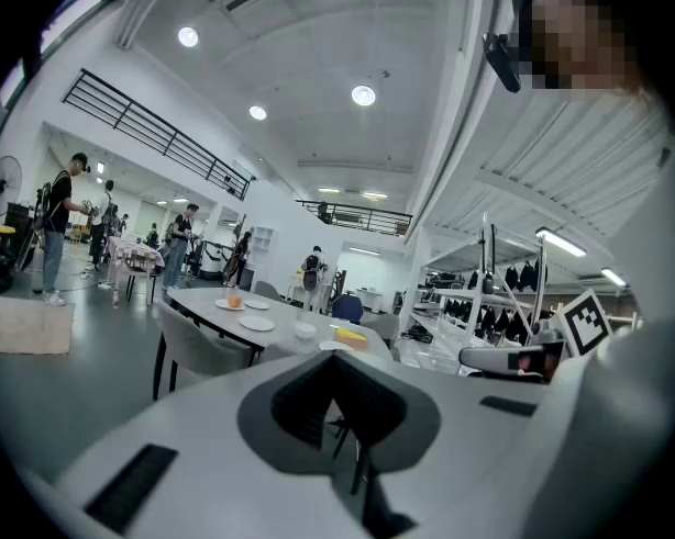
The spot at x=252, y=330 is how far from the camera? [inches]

approx. 23.2 in

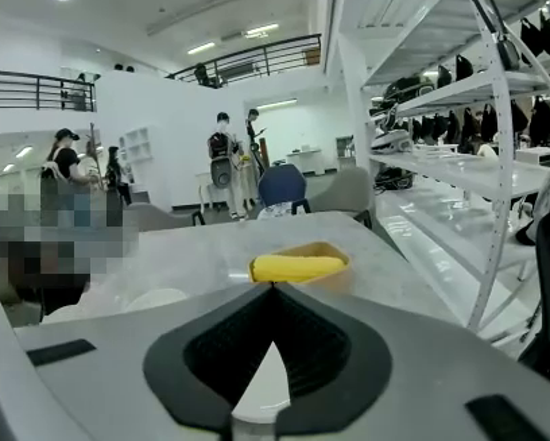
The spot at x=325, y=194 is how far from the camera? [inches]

approx. 49.5 in

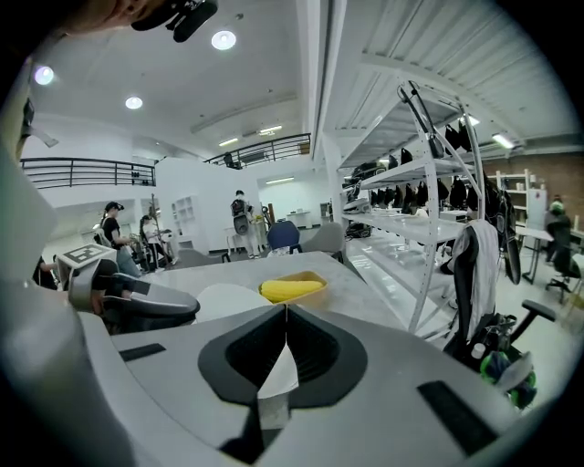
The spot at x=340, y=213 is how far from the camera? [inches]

approx. 92.2 in

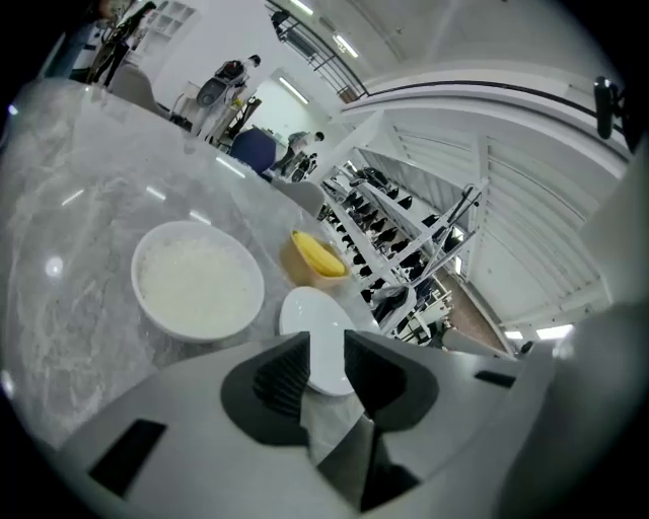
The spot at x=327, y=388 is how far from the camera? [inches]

approx. 5.6 in

